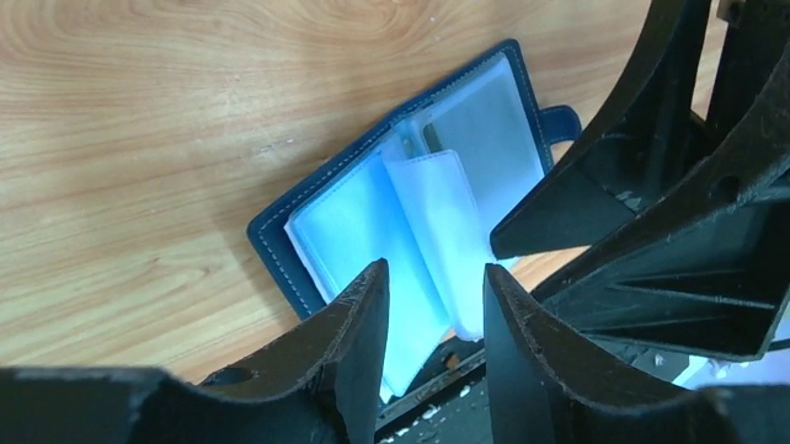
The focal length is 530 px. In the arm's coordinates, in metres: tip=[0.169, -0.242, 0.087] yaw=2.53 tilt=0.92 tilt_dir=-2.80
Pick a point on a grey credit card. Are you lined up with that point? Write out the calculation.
Grey credit card: pixel (432, 138)
Going straight down, the gripper lands at: (326, 230)
Error right in the image ≈ 0.049 m
Error up in the image ≈ 0.034 m
Image right, in the arm's axes = (cos(yaw), sin(yaw)) = (cos(2.53), sin(2.53)) = (-0.819, 0.574)
Image up, in the arm's axes = (-sin(yaw), cos(yaw)) = (-0.574, -0.819)
Move = error right × image right + error up × image up = 0.049 × (-0.819, 0.574) + 0.034 × (-0.574, -0.819) = (-0.060, 0.000) m
Target = tip + move = (0.169, -0.242) + (-0.060, 0.000) = (0.109, -0.242) m
Distance to move = √((-0.060)² + 0.000²) = 0.060 m
Lined up (within 0.02 m)? 0.060 ≥ 0.02, so no
